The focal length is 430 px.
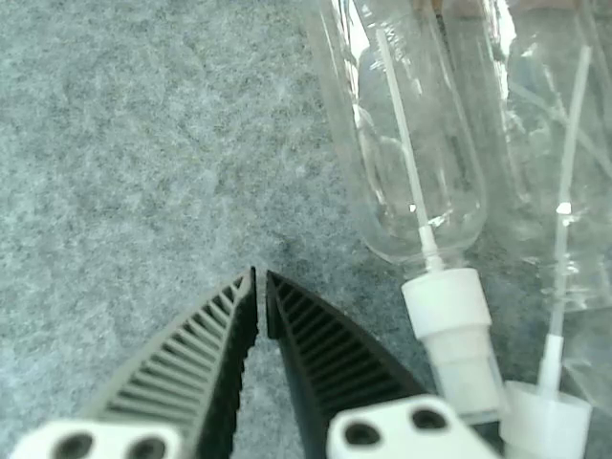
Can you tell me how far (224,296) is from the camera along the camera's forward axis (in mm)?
119

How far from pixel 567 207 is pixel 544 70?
0.157 feet

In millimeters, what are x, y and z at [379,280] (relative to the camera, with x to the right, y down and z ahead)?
(26, 16, 155)

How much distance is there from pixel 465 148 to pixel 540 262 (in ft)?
0.15

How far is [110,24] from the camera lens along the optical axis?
17.7cm

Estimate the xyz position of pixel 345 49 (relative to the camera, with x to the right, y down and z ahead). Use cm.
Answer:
(1.5, -6.8, 15.7)

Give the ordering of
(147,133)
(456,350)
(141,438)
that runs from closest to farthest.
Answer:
(141,438), (456,350), (147,133)

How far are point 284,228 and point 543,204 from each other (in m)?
0.09

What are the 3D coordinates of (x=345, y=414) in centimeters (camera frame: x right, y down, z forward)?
(0.7, 3.2, 7.7)

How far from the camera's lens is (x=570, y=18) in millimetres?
150

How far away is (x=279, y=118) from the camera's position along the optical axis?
16.5cm

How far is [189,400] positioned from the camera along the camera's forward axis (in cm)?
8.5

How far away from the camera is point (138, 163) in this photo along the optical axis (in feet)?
0.55

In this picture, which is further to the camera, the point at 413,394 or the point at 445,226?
the point at 445,226

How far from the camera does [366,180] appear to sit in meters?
0.15

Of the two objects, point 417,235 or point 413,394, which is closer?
point 413,394

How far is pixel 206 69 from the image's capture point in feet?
0.56

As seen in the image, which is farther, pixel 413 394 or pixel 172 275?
pixel 172 275

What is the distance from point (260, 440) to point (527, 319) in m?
0.10

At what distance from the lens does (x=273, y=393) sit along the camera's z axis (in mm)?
158

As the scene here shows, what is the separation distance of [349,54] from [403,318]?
0.10 meters

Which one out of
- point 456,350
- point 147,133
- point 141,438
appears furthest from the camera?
point 147,133

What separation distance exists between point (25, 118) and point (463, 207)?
0.17 meters
